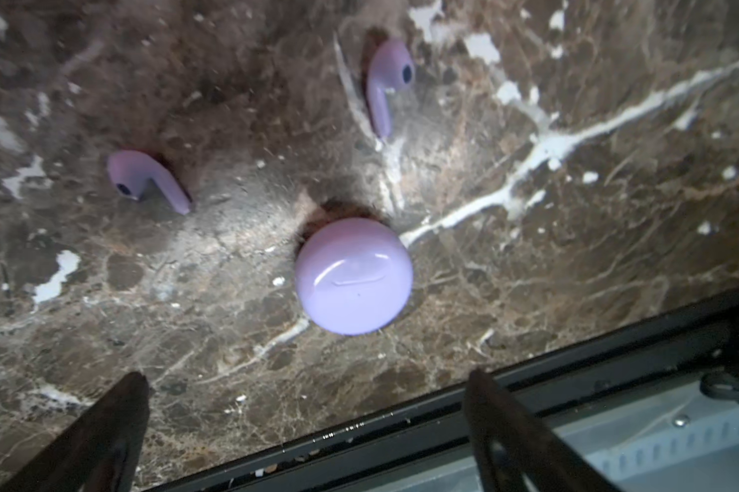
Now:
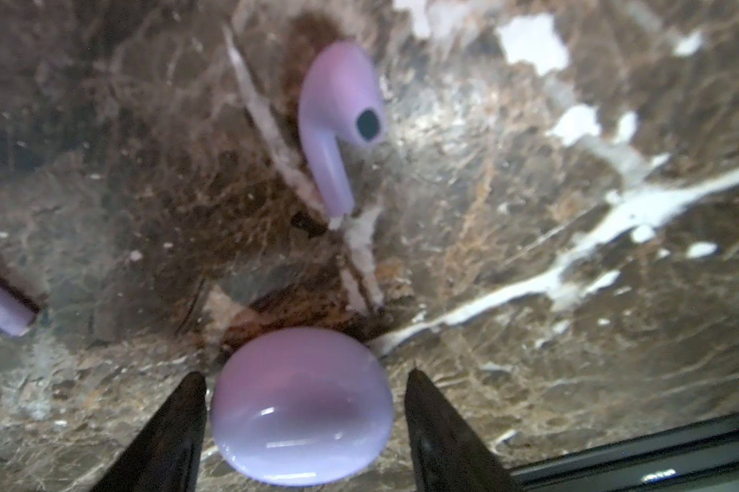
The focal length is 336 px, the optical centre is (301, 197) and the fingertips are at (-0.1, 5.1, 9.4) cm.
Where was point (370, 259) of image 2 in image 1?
[397, 173]
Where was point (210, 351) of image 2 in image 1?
[291, 242]
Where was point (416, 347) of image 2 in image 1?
[423, 246]
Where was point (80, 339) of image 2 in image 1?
[211, 227]
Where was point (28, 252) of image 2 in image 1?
[198, 158]
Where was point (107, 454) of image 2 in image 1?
[199, 341]
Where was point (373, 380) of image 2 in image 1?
[400, 255]
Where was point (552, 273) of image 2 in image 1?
[505, 190]
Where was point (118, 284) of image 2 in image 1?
[246, 184]
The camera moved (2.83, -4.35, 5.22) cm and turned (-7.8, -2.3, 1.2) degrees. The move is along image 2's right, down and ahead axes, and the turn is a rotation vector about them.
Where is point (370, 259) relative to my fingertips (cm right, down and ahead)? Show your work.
In image 1: (397, 173)
Lens distortion: small
With the camera's turn undone = (397, 173) rotated by (7.8, 2.3, -1.2) degrees = (413, 123)
Disparity in y = 123 - 259 = -136 px
Pixels from centre = 123 - 197 = -74 px
Depth = (focal length * move down - pixels from centre * move ahead) / disparity = (336 * (-4.35) - (-74) * 5.22) / (-136) = (-1461.6 - (-386.28)) / (-136) = -1075.32 / (-136) = 7.9 cm
Right of the camera = (x - centre x) * depth / focal length = (370 - 301) * 7.9 / 336 = 1.6 cm
Down from the camera = (y - centre y) * depth / focal length = (259 - 197) * 7.9 / 336 = 1.5 cm
Offset = (right, down, depth) - fingertips = (1.6, 1.5, 7.9) - (-0.1, 5.1, 9.4) = (1.7, -3.6, -1.5) cm
Is that point where the fingertips would close? no
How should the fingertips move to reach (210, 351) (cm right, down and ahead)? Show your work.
In image 1: (291, 242)
Lens distortion: small
With the camera's turn undone = (291, 242) rotated by (7.8, 2.3, -1.2) degrees = (305, 196)
Disparity in y = 196 - 351 = -155 px
Pixels from centre = 196 - 197 = -1 px
Depth = (focal length * move down - pixels from centre * move ahead) / disparity = (336 * (-4.35) - (-1) * 5.22) / (-155) = (-1461.6 - (-5.22)) / (-155) = -1456.38 / (-155) = 9.4 cm
Right of the camera: about -2.5 cm
Down from the camera: about 4.0 cm
Offset = (right, down, depth) - fingertips = (-2.5, 4.0, 9.4) - (-0.1, 5.1, 9.4) = (-2.4, -1.1, 0.0) cm
Is that point where the fingertips would close? maybe
